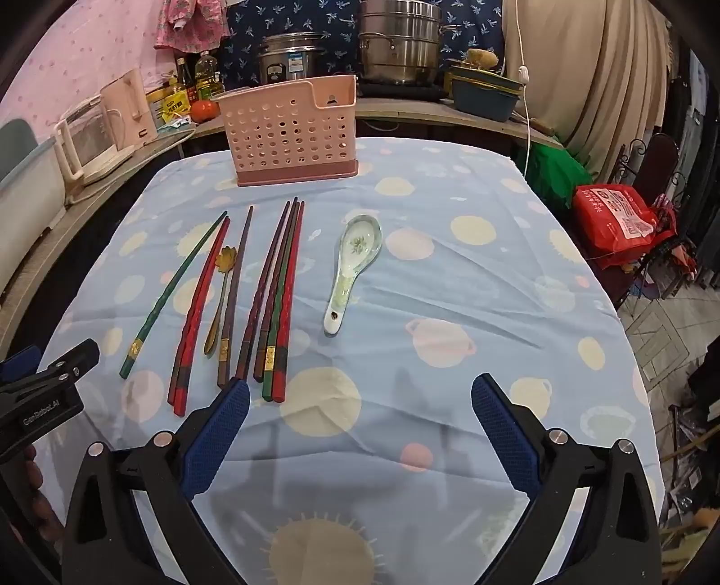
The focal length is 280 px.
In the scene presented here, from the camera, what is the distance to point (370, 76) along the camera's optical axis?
67.2 cm

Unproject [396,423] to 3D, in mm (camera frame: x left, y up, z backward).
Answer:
(-21, -74, -160)

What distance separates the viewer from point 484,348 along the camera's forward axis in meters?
0.19

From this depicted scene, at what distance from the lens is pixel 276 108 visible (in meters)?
0.28

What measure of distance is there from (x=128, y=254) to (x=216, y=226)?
149 mm

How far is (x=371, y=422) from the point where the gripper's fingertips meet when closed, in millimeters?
49

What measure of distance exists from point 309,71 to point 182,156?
0.51 metres

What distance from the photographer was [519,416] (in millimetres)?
77

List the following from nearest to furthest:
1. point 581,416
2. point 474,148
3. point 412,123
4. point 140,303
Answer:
point 581,416
point 140,303
point 474,148
point 412,123

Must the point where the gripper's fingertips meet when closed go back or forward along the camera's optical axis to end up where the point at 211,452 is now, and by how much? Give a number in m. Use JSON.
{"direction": "back", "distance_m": 0.058}

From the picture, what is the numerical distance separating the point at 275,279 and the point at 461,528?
9.34 inches

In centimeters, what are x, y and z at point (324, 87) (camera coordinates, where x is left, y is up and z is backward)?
(5.3, 30.3, -30.6)

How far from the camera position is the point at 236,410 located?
96 millimetres

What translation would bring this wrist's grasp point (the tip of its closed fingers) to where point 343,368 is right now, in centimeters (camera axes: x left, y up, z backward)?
(1.4, -0.8, -5.6)

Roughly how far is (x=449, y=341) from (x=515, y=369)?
0.06 meters

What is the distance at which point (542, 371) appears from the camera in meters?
0.18

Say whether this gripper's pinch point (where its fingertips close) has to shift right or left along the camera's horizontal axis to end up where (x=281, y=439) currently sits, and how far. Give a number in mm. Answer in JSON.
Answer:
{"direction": "left", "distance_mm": 51}

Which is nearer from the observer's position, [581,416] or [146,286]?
[581,416]

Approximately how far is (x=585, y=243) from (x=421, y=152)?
69.9 cm

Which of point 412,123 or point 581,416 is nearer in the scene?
point 581,416

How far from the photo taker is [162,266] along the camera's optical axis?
0.856 feet

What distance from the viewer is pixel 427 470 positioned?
0.461 ft

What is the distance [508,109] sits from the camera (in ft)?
1.85

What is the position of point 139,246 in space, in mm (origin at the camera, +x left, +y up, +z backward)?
(311, 79, -292)

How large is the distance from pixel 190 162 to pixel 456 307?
1.974 feet

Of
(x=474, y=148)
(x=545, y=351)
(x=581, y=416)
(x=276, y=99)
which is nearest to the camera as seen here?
(x=581, y=416)

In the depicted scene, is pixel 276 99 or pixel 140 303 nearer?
pixel 140 303
